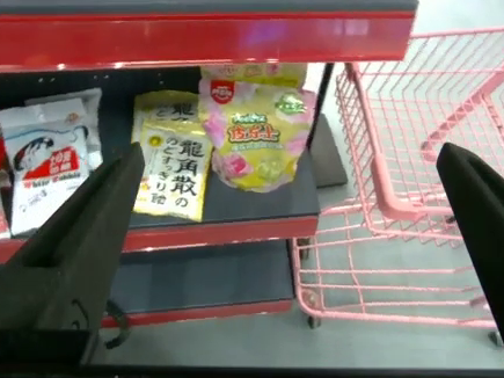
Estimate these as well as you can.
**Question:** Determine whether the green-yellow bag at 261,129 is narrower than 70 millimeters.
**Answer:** Nope.

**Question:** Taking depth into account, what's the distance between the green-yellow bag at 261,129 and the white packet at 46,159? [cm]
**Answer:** Approx. 36.8 centimeters.

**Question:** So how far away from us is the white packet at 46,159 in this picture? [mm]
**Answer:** Approx. 638 millimeters.

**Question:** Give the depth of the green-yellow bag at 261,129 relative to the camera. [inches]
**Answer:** Approx. 22.7 inches.

